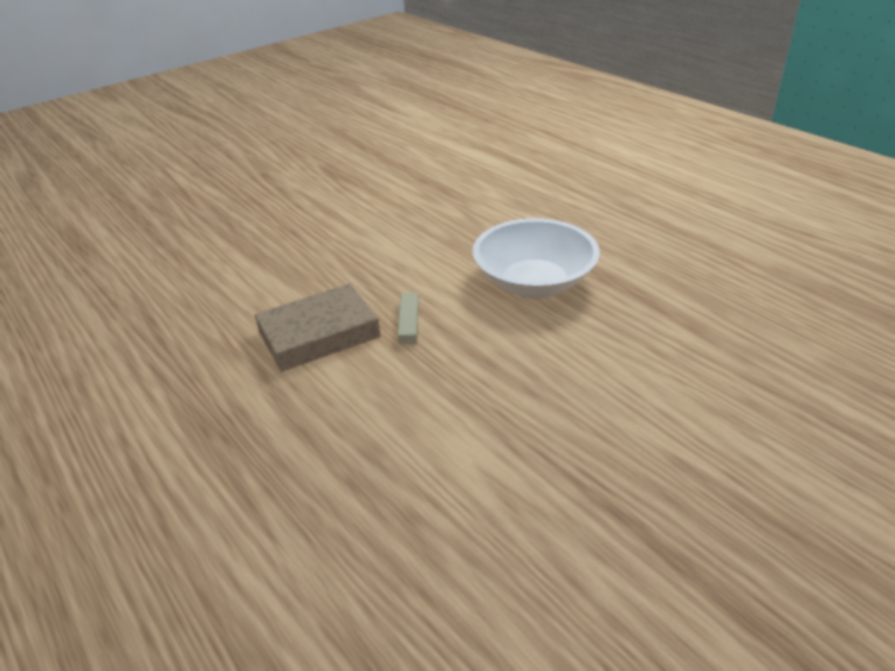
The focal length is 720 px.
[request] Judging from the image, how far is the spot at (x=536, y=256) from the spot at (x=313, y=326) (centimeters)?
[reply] 19.5
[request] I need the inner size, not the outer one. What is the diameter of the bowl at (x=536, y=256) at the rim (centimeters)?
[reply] 8.8
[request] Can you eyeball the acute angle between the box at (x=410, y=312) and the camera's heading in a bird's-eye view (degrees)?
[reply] 1
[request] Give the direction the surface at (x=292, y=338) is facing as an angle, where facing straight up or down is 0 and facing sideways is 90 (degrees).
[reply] 2
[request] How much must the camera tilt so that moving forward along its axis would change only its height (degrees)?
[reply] 52
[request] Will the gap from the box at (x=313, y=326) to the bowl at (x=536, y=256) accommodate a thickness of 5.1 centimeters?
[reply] yep
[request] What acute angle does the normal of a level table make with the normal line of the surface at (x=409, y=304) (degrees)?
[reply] 1
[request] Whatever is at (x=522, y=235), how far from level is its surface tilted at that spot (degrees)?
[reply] 55
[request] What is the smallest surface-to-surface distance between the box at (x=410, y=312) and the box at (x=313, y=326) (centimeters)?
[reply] 1.3
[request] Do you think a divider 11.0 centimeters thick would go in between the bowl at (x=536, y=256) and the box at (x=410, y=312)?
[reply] nope
